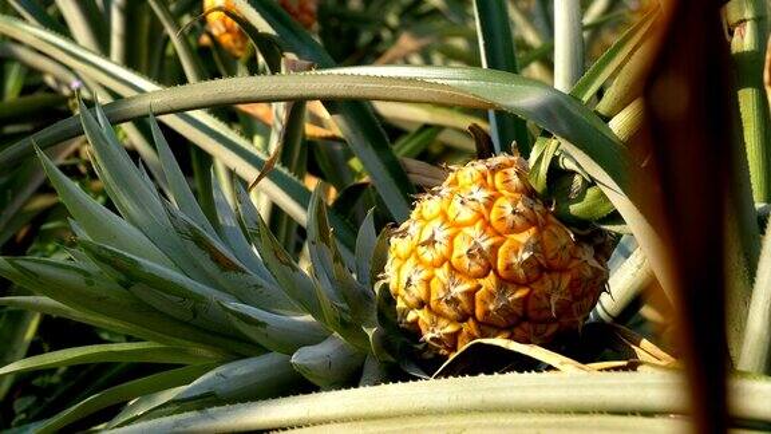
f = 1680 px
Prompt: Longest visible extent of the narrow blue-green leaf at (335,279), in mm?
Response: 98 millimeters

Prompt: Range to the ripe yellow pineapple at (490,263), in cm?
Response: 95.5 centimeters

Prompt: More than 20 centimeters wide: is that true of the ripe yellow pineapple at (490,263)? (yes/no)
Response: no

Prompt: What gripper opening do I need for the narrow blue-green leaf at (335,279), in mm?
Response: 22 millimeters

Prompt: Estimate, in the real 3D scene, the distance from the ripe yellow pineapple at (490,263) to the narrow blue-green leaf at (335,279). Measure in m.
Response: 0.123 meters

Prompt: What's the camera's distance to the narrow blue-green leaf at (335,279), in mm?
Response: 1038 millimeters

